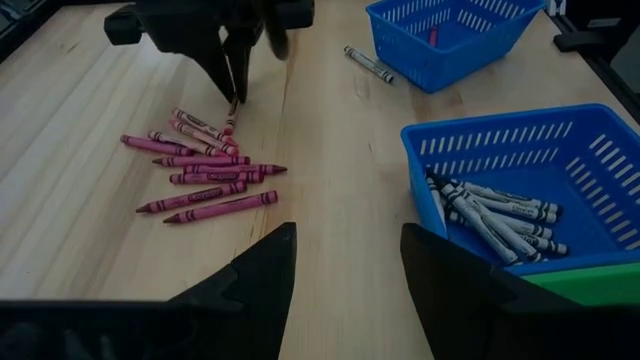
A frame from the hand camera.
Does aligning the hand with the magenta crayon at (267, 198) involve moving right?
no
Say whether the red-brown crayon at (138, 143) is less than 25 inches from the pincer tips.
yes
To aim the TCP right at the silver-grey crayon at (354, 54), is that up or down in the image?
up
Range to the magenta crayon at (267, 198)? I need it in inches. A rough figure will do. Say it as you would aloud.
ten inches
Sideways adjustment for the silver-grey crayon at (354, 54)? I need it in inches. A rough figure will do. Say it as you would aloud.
one inch to the right
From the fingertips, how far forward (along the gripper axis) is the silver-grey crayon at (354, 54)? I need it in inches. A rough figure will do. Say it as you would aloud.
twelve inches
